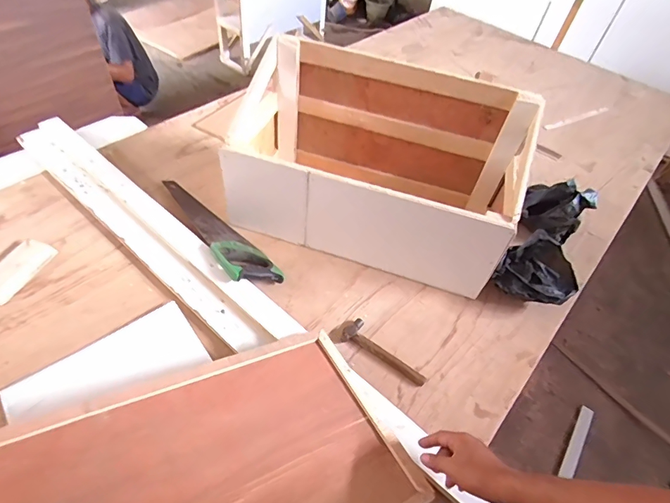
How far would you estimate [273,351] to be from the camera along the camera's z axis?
75.6cm

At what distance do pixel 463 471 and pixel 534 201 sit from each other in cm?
63.5

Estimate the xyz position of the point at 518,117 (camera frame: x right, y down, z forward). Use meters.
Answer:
(0.385, -0.281, 0.891)

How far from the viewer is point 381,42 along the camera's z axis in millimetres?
1607

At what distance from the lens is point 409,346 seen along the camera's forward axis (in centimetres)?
86.4

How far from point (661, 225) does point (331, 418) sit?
2.11 meters

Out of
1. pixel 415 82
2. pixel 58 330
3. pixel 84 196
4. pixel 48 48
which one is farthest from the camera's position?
pixel 48 48

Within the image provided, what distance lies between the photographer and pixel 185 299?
0.88 metres

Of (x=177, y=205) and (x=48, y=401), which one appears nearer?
(x=48, y=401)

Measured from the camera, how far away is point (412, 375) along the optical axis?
818mm

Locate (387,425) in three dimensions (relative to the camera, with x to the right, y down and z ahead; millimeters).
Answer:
(87, 289, 706)

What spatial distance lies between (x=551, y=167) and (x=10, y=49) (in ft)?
5.61

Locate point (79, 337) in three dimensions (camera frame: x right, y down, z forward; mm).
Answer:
(-493, 166, 819)

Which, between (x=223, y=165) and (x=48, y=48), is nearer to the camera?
(x=223, y=165)

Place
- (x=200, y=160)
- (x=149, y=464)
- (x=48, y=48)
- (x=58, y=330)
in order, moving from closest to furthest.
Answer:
(x=149, y=464)
(x=58, y=330)
(x=200, y=160)
(x=48, y=48)

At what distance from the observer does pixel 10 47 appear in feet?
4.32

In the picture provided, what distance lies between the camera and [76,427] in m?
0.56

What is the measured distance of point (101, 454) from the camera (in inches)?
21.89

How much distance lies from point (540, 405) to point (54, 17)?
2.09 m

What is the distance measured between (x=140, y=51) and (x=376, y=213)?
5.843ft

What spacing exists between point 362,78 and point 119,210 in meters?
0.64

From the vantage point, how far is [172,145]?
119.9cm

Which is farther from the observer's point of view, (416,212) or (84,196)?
(84,196)
